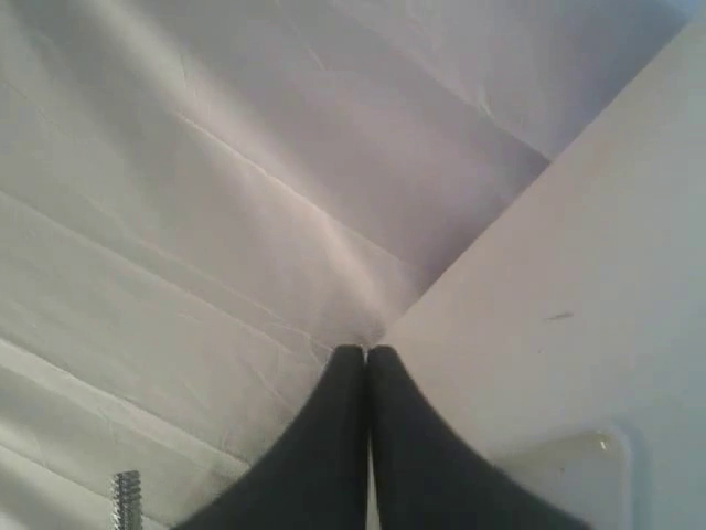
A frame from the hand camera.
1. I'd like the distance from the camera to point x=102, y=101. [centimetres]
72.8
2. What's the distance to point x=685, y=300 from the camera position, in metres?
0.377
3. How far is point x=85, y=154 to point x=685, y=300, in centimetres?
72.7
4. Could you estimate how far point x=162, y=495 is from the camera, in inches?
39.7
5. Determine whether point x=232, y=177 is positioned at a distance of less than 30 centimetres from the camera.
No
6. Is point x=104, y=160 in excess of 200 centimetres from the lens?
No
